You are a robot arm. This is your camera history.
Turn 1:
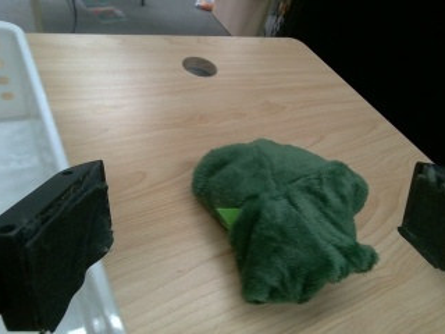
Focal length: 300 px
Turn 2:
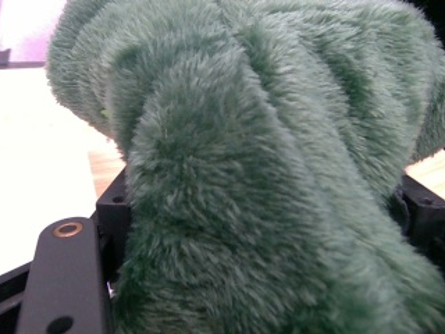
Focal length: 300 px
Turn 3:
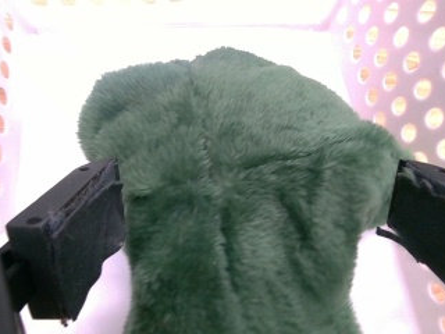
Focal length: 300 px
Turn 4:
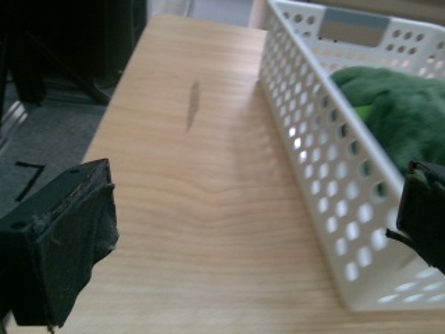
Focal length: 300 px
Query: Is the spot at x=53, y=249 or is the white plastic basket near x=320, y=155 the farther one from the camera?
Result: The white plastic basket near x=320, y=155.
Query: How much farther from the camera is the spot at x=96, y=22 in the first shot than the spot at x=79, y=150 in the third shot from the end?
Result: 56.8 inches.
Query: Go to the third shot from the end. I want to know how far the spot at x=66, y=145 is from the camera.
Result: ~11.5 inches.
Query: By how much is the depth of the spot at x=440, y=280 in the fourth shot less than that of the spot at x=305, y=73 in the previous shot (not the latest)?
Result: 2.3 inches.
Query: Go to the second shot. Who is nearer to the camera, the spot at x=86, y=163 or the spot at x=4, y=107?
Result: The spot at x=4, y=107.
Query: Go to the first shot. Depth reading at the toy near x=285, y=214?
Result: ~8.5 inches.
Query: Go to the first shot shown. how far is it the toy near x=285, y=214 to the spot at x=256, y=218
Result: ~0.8 inches.
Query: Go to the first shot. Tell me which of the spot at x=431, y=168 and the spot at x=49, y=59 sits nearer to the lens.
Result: The spot at x=431, y=168.
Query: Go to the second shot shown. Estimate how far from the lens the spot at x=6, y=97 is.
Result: ~9.4 inches.
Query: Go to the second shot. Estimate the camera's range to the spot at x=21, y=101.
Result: ~9.6 inches.
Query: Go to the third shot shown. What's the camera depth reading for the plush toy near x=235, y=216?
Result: ~3.7 inches.
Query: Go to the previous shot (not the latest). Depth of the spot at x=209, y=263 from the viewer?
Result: ~3.5 inches.
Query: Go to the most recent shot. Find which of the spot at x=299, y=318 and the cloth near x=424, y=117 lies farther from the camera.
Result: The cloth near x=424, y=117.
